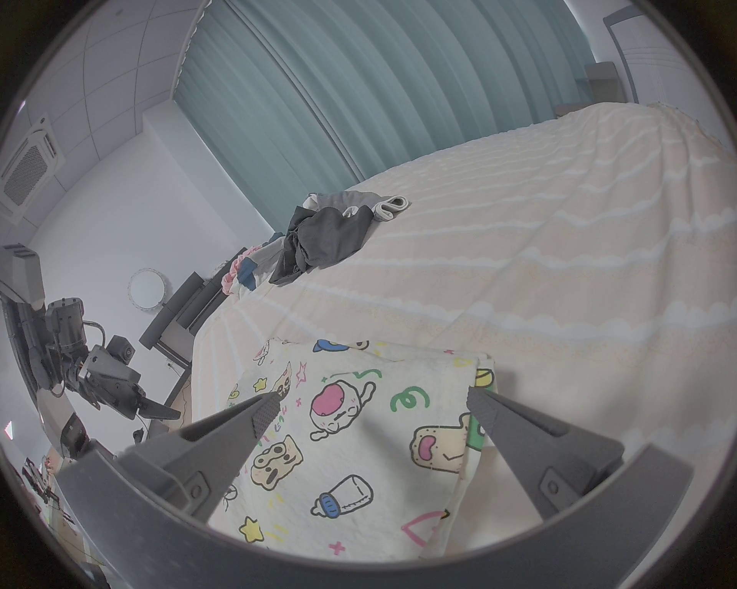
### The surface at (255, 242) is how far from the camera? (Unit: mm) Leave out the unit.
2318

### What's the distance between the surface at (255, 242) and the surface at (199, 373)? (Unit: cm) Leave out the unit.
227.3

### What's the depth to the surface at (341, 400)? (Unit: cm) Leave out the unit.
11.9

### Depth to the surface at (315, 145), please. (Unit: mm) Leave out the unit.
1333

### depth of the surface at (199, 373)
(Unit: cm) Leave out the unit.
46.9

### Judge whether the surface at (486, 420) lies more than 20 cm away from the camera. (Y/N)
N

